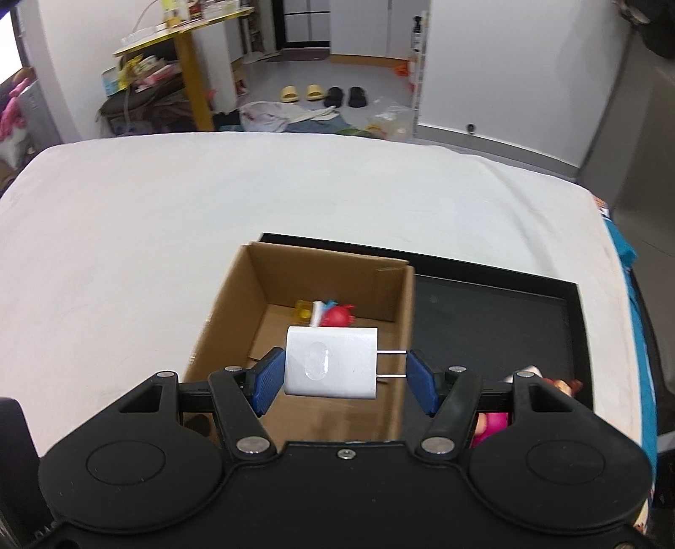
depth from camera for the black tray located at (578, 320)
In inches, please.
12.1 inches or so.
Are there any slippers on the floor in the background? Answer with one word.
Yes
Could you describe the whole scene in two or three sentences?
A black gripper holds a white two-pronged plug above a cardboard box with a few small colorful items inside, which sits partly over a black tray on a white-covered surface. More small colorful items lie in the tray, partly hidden by the gripper. In the background are a yellow-edged table with clutter, some clothes on the floor and two pairs of slippers.
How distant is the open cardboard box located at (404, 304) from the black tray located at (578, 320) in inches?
Just about 9.7 inches.
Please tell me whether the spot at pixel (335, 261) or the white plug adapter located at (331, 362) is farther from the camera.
I'd go with the spot at pixel (335, 261).
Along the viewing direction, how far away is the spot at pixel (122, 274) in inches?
Roughly 14.7 inches.
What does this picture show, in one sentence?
A black gripper with blue fingertips holds a white plug adapter over an open cardboard box on a white-covered surface.
